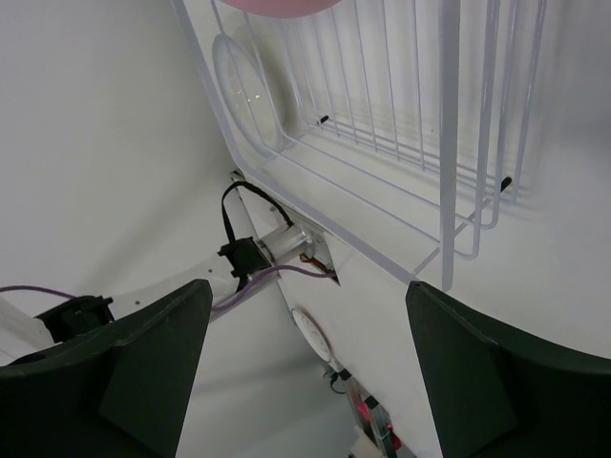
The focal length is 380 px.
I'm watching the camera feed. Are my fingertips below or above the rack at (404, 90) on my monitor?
below

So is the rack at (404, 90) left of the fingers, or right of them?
right

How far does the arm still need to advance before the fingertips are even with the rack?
22 centimetres

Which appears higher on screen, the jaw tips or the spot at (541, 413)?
the jaw tips

